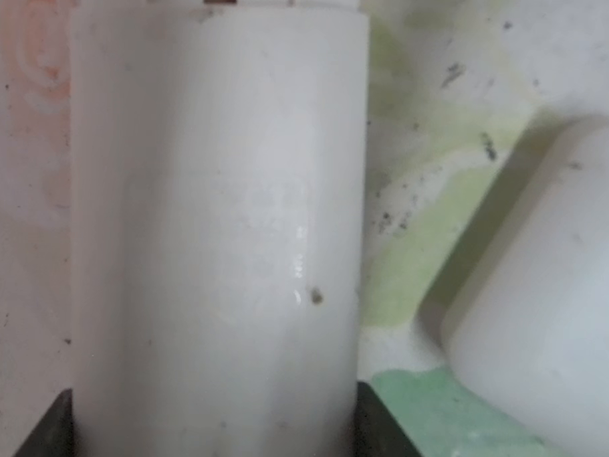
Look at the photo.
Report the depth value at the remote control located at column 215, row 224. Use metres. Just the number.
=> 0.073
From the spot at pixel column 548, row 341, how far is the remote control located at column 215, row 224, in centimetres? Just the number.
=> 6.1
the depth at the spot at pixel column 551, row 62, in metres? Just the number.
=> 0.090
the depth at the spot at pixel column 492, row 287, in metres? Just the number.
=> 0.093
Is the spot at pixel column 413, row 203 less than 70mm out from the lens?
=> nope
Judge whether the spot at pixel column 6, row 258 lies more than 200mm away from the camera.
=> nope
